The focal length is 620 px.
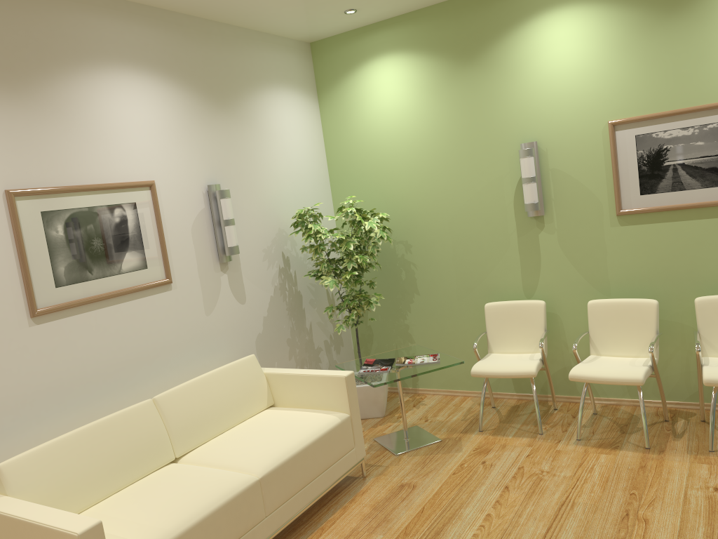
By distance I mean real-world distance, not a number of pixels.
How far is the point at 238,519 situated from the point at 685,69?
4045 mm

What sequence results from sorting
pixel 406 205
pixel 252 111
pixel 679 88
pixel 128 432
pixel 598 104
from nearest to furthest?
pixel 128 432 < pixel 679 88 < pixel 598 104 < pixel 252 111 < pixel 406 205

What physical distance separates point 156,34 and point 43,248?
172 centimetres

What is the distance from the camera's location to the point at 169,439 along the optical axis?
3.65 m

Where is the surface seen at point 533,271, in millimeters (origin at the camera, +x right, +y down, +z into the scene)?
(1422, 20, 5054)

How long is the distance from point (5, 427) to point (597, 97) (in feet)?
14.4

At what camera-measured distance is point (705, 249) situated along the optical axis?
4391 mm

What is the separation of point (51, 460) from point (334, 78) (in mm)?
3974

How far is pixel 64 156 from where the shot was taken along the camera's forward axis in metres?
3.62

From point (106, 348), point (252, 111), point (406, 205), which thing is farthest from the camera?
point (406, 205)

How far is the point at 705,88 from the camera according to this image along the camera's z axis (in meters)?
4.23

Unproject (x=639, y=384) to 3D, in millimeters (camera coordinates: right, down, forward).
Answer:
(1809, 739, 4006)

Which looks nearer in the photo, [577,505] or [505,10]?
[577,505]

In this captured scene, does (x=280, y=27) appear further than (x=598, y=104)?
Yes

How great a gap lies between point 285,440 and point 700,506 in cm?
231

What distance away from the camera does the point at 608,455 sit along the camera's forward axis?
160 inches

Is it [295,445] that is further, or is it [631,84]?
[631,84]

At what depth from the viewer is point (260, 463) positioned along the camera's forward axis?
3.45 m

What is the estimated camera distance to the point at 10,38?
11.1 ft

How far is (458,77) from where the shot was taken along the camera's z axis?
5.10 meters

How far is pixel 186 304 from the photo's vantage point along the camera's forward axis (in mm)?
4333

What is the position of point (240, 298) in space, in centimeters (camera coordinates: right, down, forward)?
(-92, 22, 480)

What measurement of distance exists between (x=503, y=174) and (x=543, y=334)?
1.32 m
